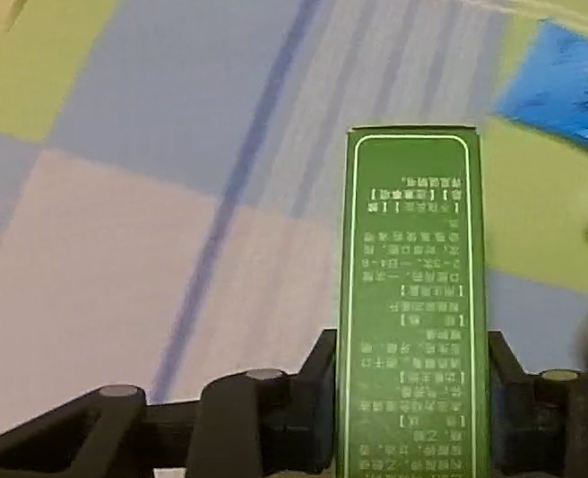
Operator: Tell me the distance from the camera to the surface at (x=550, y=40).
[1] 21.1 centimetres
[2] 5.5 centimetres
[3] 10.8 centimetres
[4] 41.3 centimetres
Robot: [1] 21.1 centimetres
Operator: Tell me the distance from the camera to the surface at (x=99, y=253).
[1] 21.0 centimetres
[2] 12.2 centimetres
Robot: [1] 21.0 centimetres
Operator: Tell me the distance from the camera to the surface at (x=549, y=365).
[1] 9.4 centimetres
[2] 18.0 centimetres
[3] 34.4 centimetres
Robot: [2] 18.0 centimetres
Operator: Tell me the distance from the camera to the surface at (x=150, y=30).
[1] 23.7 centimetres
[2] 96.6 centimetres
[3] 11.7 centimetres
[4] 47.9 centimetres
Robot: [1] 23.7 centimetres
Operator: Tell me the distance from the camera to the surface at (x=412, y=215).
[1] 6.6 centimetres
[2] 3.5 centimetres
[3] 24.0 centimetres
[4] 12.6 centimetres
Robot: [4] 12.6 centimetres
